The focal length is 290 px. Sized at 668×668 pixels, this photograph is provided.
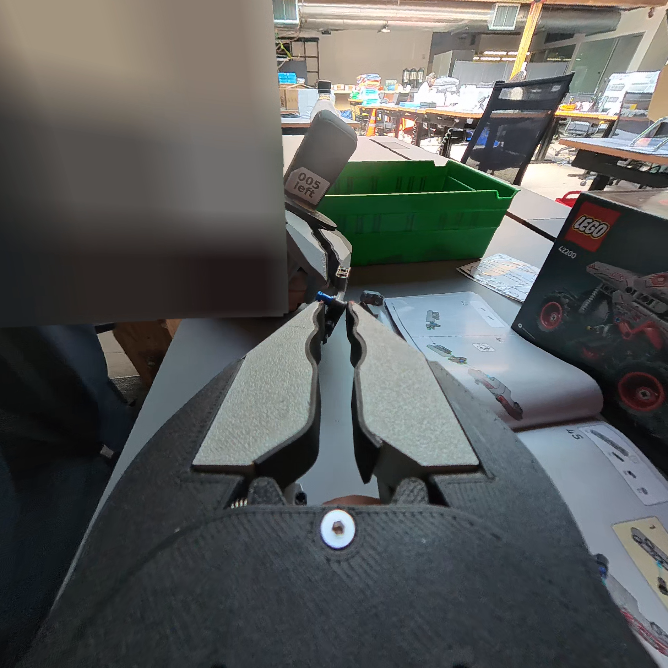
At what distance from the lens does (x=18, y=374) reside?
0.672 feet

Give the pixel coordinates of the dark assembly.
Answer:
[330, 318]

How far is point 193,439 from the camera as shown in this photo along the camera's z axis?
0.070 metres

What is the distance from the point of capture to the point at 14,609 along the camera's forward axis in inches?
6.35

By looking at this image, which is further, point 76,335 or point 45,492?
point 76,335

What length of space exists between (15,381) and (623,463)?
42.2cm

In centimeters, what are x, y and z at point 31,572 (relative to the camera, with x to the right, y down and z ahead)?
(-18.6, 14.7, 17.8)

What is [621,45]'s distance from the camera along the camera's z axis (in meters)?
4.843

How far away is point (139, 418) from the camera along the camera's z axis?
22.9 cm

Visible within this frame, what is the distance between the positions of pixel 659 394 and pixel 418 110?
4.375m

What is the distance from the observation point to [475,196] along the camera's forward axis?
0.369 m

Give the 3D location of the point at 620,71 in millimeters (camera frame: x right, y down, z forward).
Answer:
(4958, -4546, 4884)

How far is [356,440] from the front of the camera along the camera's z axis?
0.262 feet

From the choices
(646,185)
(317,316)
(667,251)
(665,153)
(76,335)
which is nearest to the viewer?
(317,316)

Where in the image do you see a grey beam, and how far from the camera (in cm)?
(342, 283), 19.8 cm

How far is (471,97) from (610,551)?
166.61 inches

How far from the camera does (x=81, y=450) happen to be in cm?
24.1

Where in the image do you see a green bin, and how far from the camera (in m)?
(412,212), 0.374 m

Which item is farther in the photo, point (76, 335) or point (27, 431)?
point (76, 335)

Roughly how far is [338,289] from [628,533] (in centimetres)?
22.7
